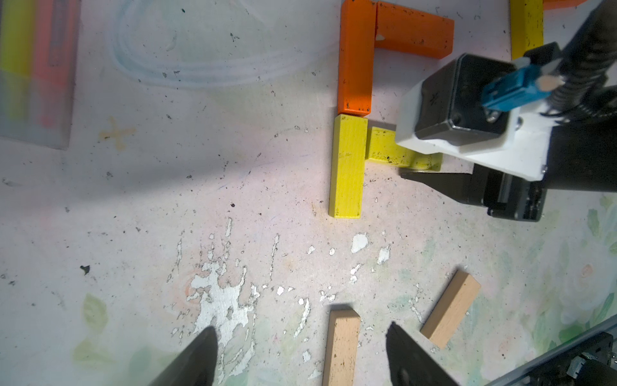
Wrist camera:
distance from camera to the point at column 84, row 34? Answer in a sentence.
The z-distance from the camera to the point at column 84, row 34 is 15.2 cm.
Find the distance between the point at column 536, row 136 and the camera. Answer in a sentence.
The point at column 536, row 136 is at a depth of 11.5 cm.
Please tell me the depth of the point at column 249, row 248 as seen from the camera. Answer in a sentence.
The depth of the point at column 249, row 248 is 20.0 cm.
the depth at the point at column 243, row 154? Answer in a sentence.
The image puts the point at column 243, row 154 at a depth of 18.9 cm.
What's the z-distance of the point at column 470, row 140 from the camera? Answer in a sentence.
Along the camera's viewing axis, the point at column 470, row 140 is 10.8 cm out.
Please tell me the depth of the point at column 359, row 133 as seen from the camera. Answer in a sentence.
The camera sees the point at column 359, row 133 at a depth of 20.1 cm.
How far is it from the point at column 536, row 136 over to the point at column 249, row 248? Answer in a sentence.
From the point at column 536, row 136 to the point at column 249, row 248 it is 20.6 cm.
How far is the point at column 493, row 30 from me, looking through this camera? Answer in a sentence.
The point at column 493, row 30 is at a depth of 24.6 cm.
